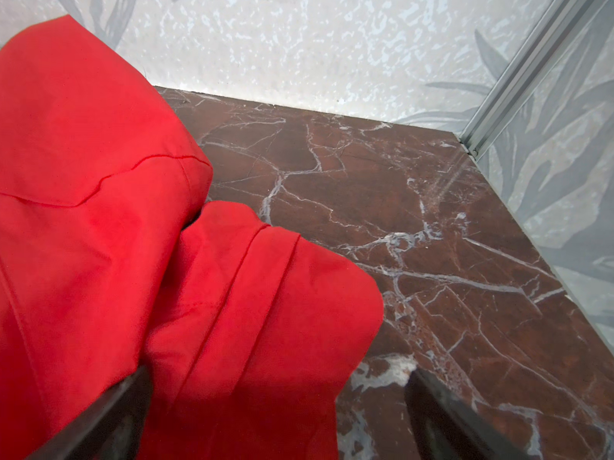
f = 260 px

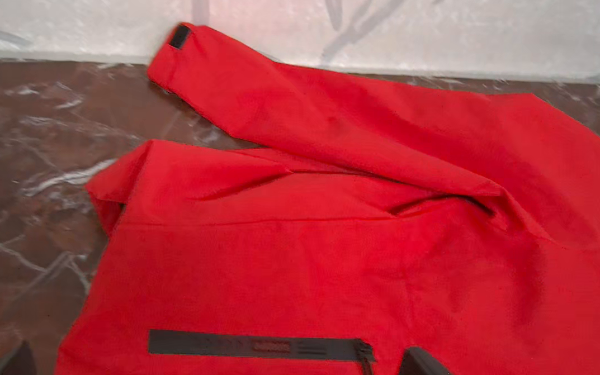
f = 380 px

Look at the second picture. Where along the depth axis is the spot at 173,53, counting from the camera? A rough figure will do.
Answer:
Depth: 0.47 m.
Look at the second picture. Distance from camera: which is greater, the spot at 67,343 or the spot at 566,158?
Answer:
Probably the spot at 566,158.
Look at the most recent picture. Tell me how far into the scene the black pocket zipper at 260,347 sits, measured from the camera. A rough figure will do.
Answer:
I'd say 0.31 m.
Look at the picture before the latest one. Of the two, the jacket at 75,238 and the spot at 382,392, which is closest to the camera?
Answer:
The jacket at 75,238, I think.
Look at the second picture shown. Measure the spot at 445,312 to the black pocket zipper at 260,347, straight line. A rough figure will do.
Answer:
Estimated: 0.16 m.
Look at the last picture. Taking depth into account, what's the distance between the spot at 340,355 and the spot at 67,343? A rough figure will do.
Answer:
Roughly 0.21 m in a straight line.
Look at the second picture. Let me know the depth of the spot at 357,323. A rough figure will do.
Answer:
Roughly 0.35 m from the viewpoint.
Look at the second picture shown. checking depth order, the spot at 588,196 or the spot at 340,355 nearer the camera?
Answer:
Closer: the spot at 340,355
